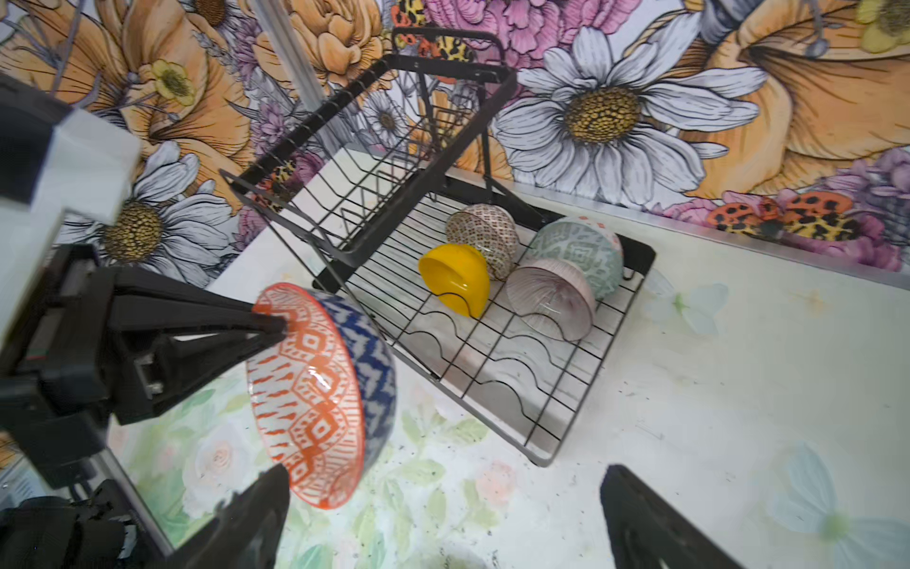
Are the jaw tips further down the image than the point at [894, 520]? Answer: No.
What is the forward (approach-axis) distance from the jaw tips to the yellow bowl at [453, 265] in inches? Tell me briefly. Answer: Looks like 12.2 inches.
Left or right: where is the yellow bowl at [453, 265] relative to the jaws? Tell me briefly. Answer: right
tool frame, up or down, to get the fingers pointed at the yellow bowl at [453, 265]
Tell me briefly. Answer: Go down.
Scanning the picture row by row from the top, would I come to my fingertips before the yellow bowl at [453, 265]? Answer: No.
